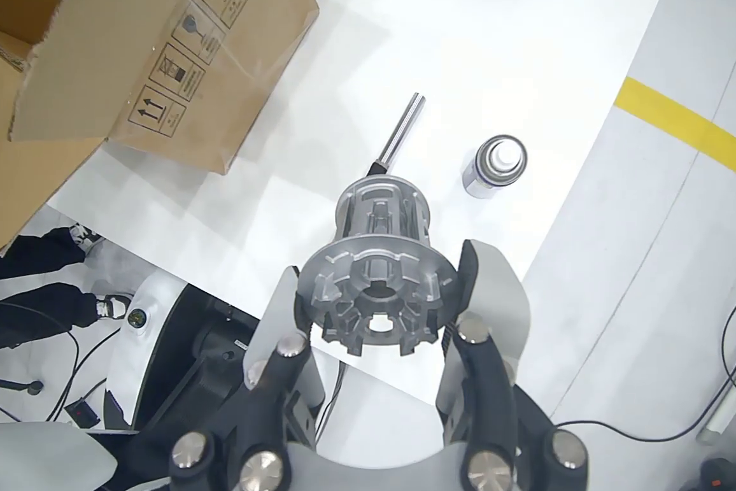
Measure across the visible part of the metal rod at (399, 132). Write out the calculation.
True span ≈ 9.7 cm
Opposite edges: (381, 166), (421, 94)
Apparent span = √((421 − 381)² + (166 − 94)²) = 82 px
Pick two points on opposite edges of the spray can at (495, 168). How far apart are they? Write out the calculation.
True span ≈ 4.2 cm
Opposite edges: (477, 150), (510, 184)
Apparent span = √((510 − 477)² + (184 − 150)²) = 47 px
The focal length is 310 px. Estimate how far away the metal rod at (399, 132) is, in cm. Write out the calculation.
Distance from the camera = focal length × true span / apparent span = 310 × 9.7 / 82 = 36.7 cm
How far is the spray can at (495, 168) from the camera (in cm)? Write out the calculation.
Distance from the camera = focal length × true span / apparent span = 310 × 4.2 / 47 = 27.7 cm
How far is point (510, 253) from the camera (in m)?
0.37
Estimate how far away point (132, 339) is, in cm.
73.7
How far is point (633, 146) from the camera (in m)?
0.92
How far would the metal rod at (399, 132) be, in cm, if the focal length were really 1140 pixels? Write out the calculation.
Distance from the camera = focal length × true span / apparent span = 1140 × 9.7 / 82 = 134.9 cm
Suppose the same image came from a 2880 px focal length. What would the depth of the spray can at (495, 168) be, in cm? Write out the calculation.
Distance from the camera = focal length × true span / apparent span = 2880 × 4.2 / 47 = 257.4 cm
